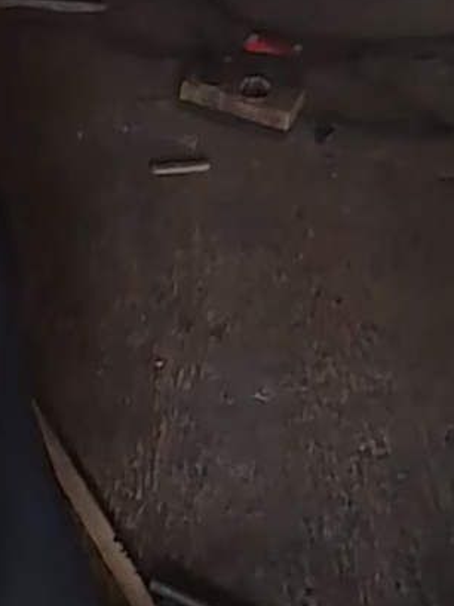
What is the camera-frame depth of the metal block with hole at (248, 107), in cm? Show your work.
Edges: (178, 92), (299, 111)
Real span across the line of sight ≈ 13.9 cm
Span in pixels = √((299 - 178)² + (111 - 92)²) = 122 px
Focal length ≈ 820 px
Depth = focal length × real span / span in pixels = 820 × 13.9 / 122 = 93.4 cm
